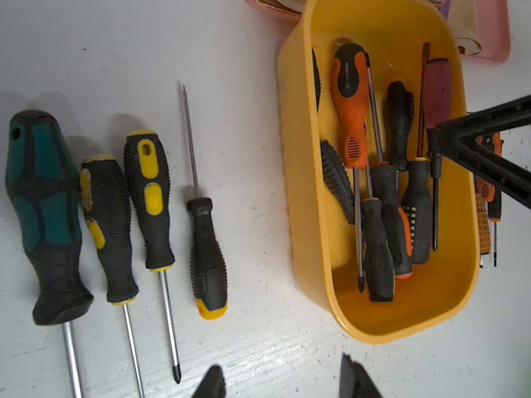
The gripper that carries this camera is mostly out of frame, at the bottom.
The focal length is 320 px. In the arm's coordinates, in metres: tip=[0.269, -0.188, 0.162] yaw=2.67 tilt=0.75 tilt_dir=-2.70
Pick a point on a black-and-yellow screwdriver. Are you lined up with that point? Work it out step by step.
Black-and-yellow screwdriver: pixel (145, 156)
Spot straight below the gripper: (178, 293)
Gap right in the picture ≈ -0.027 m
Gap up in the picture ≈ 0.082 m
Picture right, in the arm's axes = (cos(yaw), sin(yaw)) = (cos(2.67), sin(2.67)) = (-0.891, 0.454)
Picture up, in the arm's axes = (-sin(yaw), cos(yaw)) = (-0.454, -0.891)
Move = gap right × picture right + gap up × picture up = -0.027 × (-0.891, 0.454) + 0.082 × (-0.454, -0.891) = (-0.013, -0.085) m
New position = tip + move = (0.269, -0.188) + (-0.013, -0.085) = (0.256, -0.273) m
Length of the move = √((-0.013)² + (-0.085)²) = 0.086 m
Lined up (within 0.02 m)? 0.086 ≥ 0.02, so no
